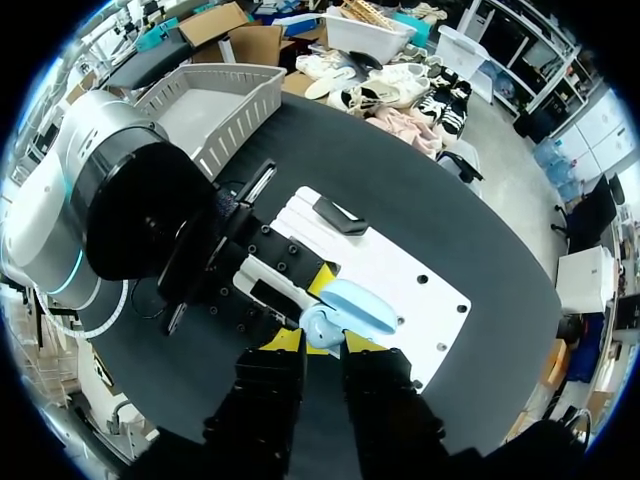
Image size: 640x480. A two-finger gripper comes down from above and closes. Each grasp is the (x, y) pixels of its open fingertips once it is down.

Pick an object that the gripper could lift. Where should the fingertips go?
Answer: [[329, 235], [347, 209]]

